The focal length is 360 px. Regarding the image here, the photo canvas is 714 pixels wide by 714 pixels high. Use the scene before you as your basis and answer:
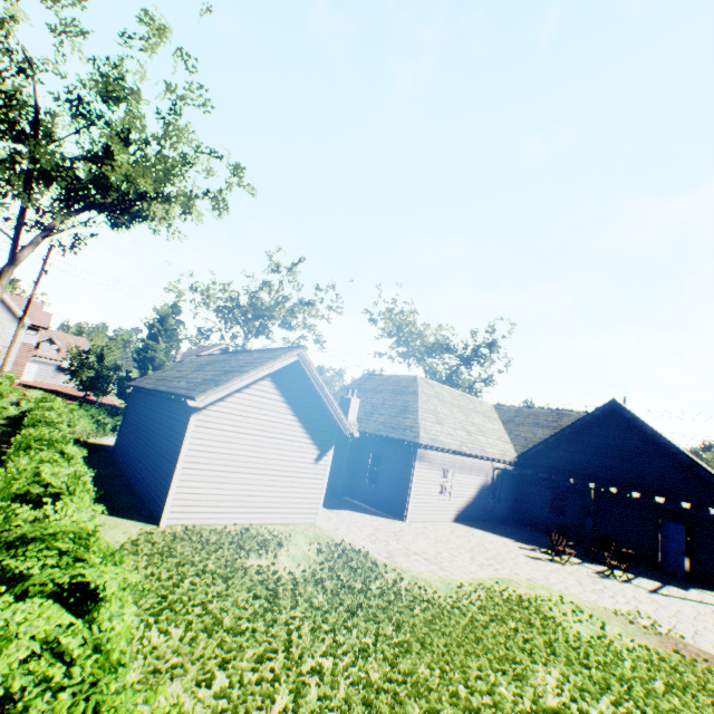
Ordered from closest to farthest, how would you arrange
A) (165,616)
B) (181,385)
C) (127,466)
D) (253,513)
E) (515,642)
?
(165,616), (515,642), (253,513), (181,385), (127,466)

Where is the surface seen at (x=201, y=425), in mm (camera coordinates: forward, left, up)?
(10227, 4458, -1965)

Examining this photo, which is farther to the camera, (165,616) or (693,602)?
(693,602)

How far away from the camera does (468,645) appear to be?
21.3ft

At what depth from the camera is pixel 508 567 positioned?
12.0 metres

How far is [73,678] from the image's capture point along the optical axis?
207cm

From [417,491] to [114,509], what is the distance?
37.9 ft

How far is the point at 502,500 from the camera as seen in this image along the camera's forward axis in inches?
832

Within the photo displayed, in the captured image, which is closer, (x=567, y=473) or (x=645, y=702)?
(x=645, y=702)

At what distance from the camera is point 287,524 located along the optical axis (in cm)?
1183

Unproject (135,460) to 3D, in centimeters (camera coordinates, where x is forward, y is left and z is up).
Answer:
(1351, 838, -390)

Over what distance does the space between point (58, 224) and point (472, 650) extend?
23.9 meters

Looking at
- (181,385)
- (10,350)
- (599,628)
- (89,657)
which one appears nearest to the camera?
(89,657)

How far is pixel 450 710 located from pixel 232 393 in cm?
865

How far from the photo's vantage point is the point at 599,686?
6.09 metres

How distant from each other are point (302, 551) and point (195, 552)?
281cm

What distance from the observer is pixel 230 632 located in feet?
18.3

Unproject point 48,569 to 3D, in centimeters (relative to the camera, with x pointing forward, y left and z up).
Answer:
(321, 277, -191)

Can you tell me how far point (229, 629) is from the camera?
557cm

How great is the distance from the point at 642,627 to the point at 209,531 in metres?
11.6

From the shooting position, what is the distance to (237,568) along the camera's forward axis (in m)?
7.86

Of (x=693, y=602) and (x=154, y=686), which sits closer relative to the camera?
(x=154, y=686)

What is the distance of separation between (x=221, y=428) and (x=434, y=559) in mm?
7785
